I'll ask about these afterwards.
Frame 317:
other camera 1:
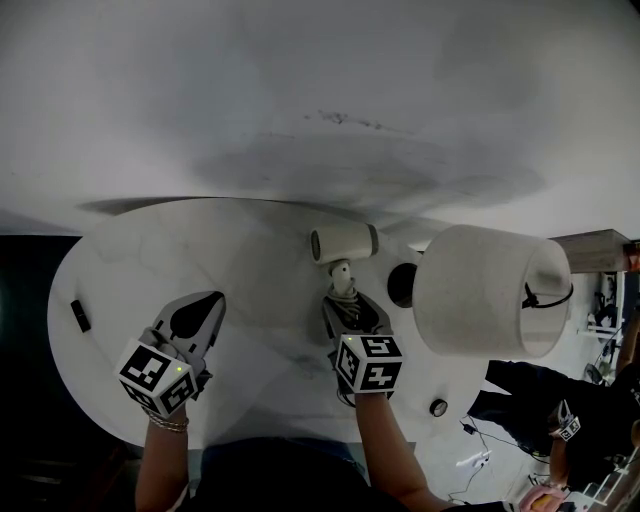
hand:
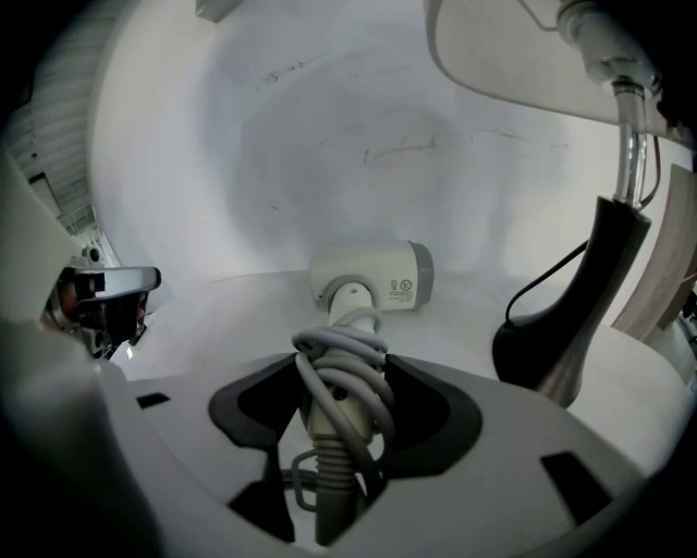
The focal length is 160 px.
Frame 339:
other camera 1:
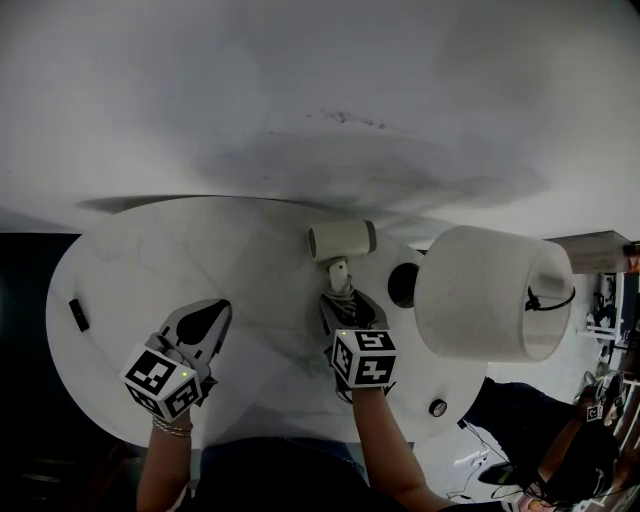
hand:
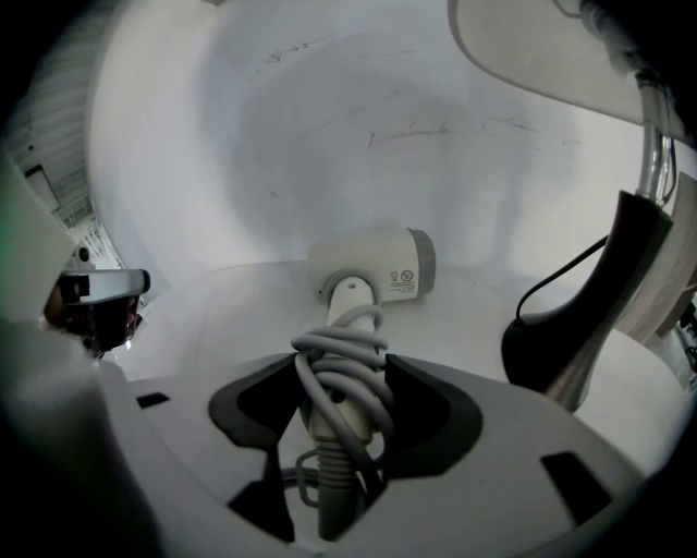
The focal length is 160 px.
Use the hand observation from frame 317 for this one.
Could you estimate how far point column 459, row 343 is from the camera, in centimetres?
13.3 centimetres
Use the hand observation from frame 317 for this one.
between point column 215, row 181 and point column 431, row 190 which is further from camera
point column 215, row 181
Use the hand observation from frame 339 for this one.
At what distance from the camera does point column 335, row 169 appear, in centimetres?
18.7 centimetres
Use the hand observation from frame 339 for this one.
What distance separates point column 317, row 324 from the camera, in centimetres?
17.4 centimetres
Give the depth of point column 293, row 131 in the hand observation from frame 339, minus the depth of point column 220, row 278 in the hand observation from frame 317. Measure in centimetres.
-25.2 centimetres
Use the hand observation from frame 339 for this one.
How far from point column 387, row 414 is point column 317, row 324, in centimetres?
12.0 centimetres
